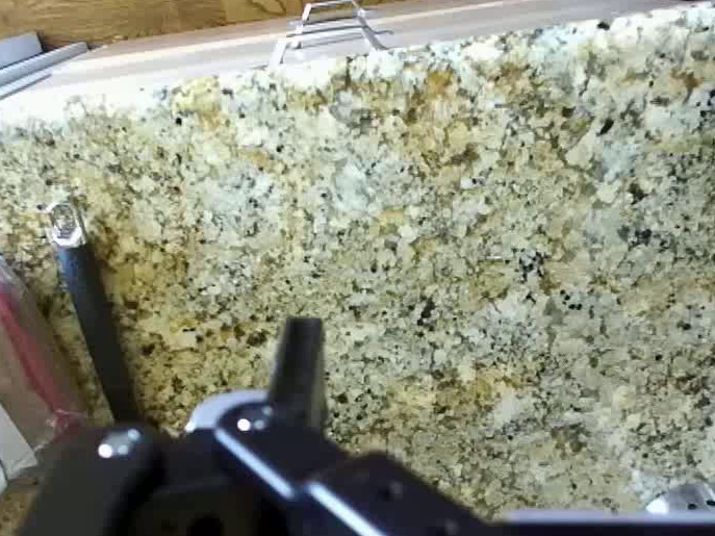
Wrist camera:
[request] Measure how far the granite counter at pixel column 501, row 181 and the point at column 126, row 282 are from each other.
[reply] The Euclidean distance from the granite counter at pixel column 501, row 181 to the point at column 126, row 282 measures 27.4 cm.
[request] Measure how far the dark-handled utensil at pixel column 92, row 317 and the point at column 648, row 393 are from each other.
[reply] The Euclidean distance from the dark-handled utensil at pixel column 92, row 317 to the point at column 648, row 393 measures 42.9 cm.
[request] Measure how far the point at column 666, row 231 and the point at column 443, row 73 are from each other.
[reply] The Euclidean distance from the point at column 666, row 231 to the point at column 443, row 73 measures 20.4 cm.
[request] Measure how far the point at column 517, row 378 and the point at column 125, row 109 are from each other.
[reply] The Euclidean distance from the point at column 517, row 378 to the point at column 125, row 109 measures 34.7 cm.
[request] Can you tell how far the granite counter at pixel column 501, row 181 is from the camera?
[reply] The granite counter at pixel column 501, row 181 is at a depth of 53.3 cm.
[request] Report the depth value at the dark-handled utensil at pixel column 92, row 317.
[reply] The estimated depth of the dark-handled utensil at pixel column 92, row 317 from the camera is 53.9 cm.
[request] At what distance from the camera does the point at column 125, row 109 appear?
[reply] The camera sees the point at column 125, row 109 at a depth of 50.1 cm.
